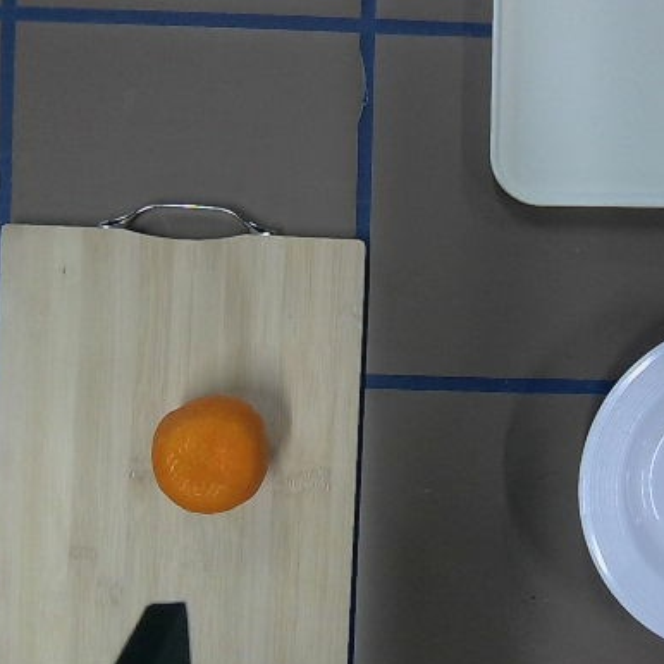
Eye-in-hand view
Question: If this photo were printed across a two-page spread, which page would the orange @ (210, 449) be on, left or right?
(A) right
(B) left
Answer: (B) left

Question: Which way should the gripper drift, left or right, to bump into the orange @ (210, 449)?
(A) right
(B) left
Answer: (B) left

